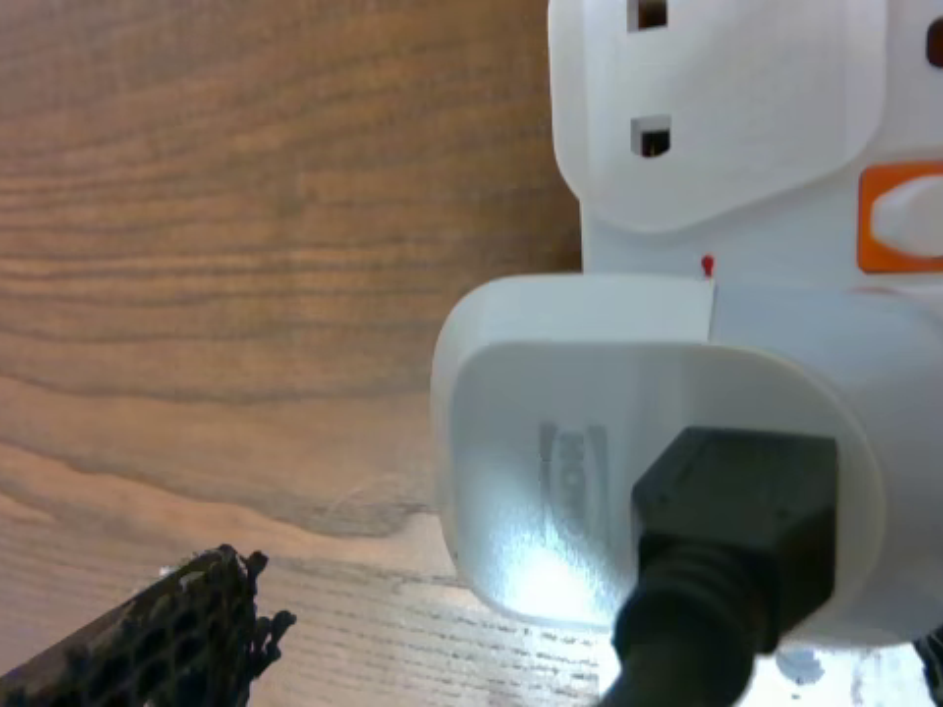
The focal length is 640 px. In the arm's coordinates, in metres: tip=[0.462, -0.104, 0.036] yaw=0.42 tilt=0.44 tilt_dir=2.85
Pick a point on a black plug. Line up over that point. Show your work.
Black plug: at (733, 497)
Where the gripper would land: (544, 584)
Error right in the picture ≈ 0.028 m
Error up in the picture ≈ 0.029 m
Picture right, in the arm's axes = (cos(yaw), sin(yaw)) = (cos(0.42), sin(0.42)) = (0.913, 0.408)
Picture up, in the arm's axes = (-sin(yaw), cos(yaw)) = (-0.408, 0.913)
Move = error right × picture right + error up × picture up = 0.028 × (0.913, 0.408) + 0.029 × (-0.408, 0.913) = (0.014, 0.038) m
Goal = tip + move = (0.462, -0.104) + (0.014, 0.038) = (0.476, -0.066) m
Length of the move = √(0.014² + 0.038²) = 0.040 m
Lined up before the move (within 0.02 m)? 0.040 ≥ 0.02, so no
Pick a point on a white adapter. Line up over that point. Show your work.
White adapter: at (794, 134)
Where the gripper would land: (544, 584)
Error right in the picture ≈ 0.032 m
Error up in the picture ≈ 0.066 m
Picture right, in the arm's axes = (cos(yaw), sin(yaw)) = (cos(0.42), sin(0.42)) = (0.913, 0.408)
Picture up, in the arm's axes = (-sin(yaw), cos(yaw)) = (-0.408, 0.913)
Move = error right × picture right + error up × picture up = 0.032 × (0.913, 0.408) + 0.066 × (-0.408, 0.913) = (0.002, 0.073) m
Goal = tip + move = (0.462, -0.104) + (0.002, 0.073) = (0.464, -0.031) m
Length of the move = √(0.002² + 0.073²) = 0.073 m
Lined up before the move (within 0.02 m)? 0.073 ≥ 0.02, so no
